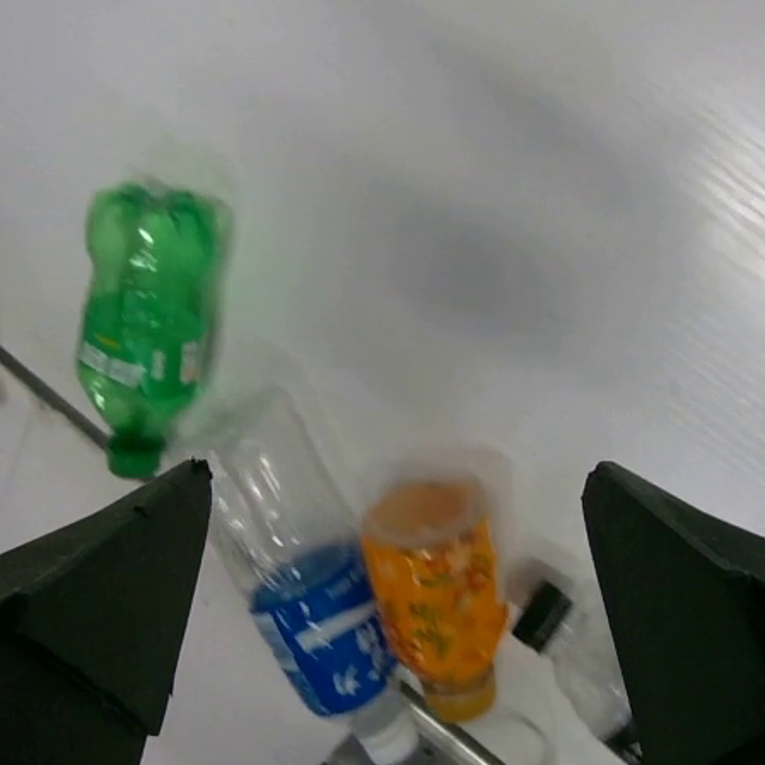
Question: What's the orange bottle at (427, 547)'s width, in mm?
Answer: approximately 58 mm

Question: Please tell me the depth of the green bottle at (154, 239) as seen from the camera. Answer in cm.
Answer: approximately 32.7 cm

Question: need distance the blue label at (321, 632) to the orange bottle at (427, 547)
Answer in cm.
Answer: approximately 8.3 cm

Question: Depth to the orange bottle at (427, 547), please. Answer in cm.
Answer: approximately 30.0 cm

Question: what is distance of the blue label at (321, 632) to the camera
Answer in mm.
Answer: approximately 337 mm

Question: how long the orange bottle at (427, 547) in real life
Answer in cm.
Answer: approximately 12.4 cm

